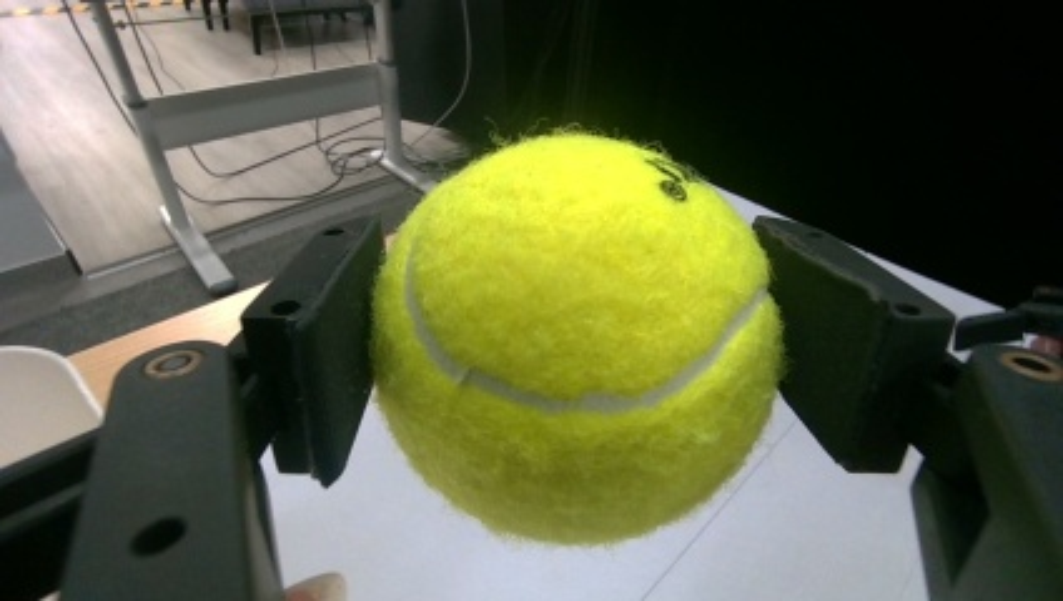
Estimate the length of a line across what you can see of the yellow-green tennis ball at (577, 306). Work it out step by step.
True size ≈ 5.4 cm
Edges: (577, 133), (577, 542)
Apparent size = 542 - 133 = 409 px
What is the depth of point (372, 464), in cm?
32.6
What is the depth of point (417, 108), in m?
2.135
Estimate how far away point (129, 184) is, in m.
1.906
